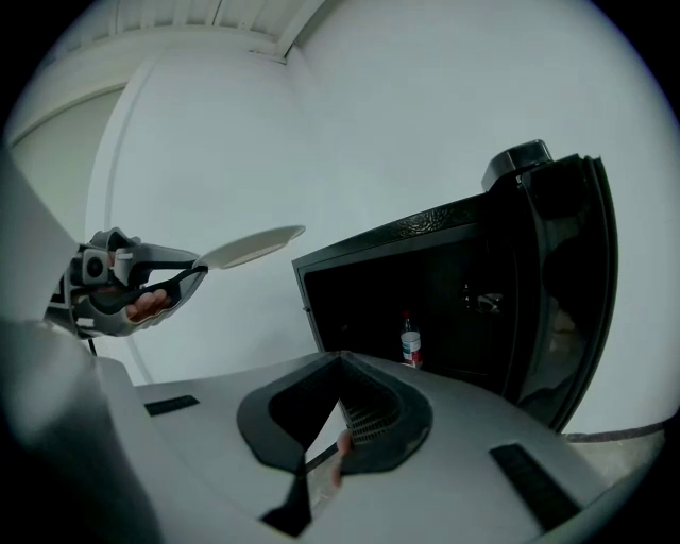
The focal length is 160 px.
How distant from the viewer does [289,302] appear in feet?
1.994

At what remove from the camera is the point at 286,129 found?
64.6 centimetres

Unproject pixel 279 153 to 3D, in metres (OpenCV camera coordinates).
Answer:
(-0.287, -0.561, 0.623)

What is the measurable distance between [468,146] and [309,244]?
0.666 m

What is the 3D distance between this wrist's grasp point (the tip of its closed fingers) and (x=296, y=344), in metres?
0.577

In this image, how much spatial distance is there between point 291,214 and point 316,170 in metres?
0.299

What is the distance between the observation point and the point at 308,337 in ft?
2.093

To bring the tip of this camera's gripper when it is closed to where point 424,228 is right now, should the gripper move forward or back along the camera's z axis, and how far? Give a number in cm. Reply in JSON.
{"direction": "forward", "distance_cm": 2.3}

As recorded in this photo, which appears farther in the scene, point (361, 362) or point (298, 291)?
point (298, 291)

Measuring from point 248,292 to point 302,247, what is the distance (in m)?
0.282

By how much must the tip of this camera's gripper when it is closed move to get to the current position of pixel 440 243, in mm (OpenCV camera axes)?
(91, -78, 17)

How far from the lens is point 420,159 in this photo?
1.418ft

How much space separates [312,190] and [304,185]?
0.048 meters

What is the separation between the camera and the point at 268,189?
58.7 centimetres

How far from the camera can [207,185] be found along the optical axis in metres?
0.444

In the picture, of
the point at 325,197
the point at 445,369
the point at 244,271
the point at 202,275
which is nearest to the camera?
the point at 202,275

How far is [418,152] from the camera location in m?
0.428

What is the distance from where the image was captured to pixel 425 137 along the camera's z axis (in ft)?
1.287

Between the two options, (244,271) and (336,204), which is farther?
(336,204)

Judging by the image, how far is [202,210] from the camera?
0.436 m

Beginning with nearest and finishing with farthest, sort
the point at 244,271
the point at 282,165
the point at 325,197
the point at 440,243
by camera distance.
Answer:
the point at 440,243, the point at 244,271, the point at 282,165, the point at 325,197

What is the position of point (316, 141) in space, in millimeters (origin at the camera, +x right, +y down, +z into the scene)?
(-138, -716, 726)

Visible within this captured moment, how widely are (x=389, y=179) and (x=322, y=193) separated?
1.137 ft

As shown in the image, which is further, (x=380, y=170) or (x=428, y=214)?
(x=380, y=170)

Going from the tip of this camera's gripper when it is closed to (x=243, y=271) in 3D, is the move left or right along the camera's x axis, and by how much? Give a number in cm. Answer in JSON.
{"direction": "left", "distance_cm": 33.7}

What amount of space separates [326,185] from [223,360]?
865 mm

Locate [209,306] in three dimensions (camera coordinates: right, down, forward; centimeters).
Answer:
(-43.3, 10.9, 43.8)
